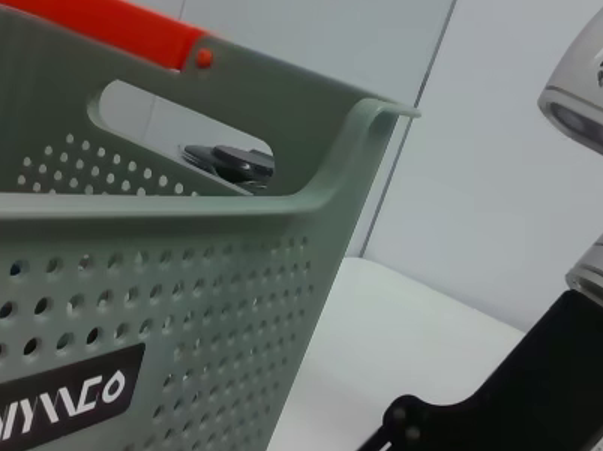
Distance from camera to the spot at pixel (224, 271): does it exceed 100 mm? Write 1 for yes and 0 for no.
1
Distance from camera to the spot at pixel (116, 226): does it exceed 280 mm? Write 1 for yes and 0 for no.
0
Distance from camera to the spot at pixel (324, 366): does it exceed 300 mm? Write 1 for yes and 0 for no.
1
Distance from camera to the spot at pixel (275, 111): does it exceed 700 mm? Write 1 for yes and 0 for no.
0
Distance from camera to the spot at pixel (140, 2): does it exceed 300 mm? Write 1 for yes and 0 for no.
1
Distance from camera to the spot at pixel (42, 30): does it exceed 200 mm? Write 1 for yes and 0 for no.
1
